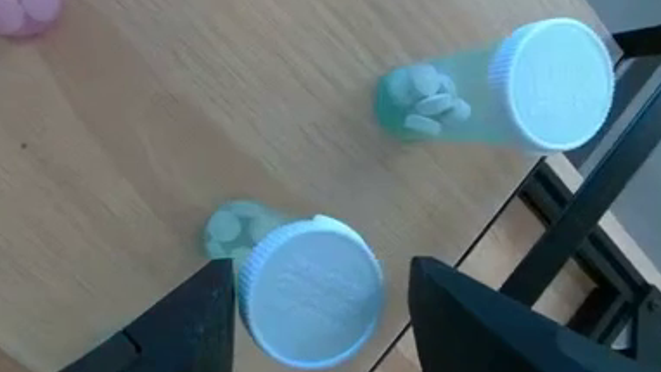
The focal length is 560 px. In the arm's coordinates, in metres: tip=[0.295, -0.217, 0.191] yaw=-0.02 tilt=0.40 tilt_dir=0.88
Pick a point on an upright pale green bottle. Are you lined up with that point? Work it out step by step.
Upright pale green bottle: pixel (308, 293)
Going straight down, the gripper lands at: (332, 279)
Error right in the picture ≈ -0.007 m
Error up in the picture ≈ -0.001 m
Picture right, in the arm's axes = (cos(yaw), sin(yaw)) = (cos(-0.02), sin(-0.02)) = (1.000, -0.020)
Picture up, in the arm's axes = (-sin(yaw), cos(yaw)) = (0.020, 1.000)
Move = error right × picture right + error up × picture up = -0.007 × (1.000, -0.020) + (-0.001) × (0.020, 1.000) = (-0.007, -0.001) m
Target = tip + move = (0.295, -0.217) + (-0.007, -0.001) = (0.288, -0.218) m
Length of the move = √((-0.007)² + (-0.001)²) = 0.007 m
Lined up (within 0.02 m)? 0.007 < 0.02, so yes
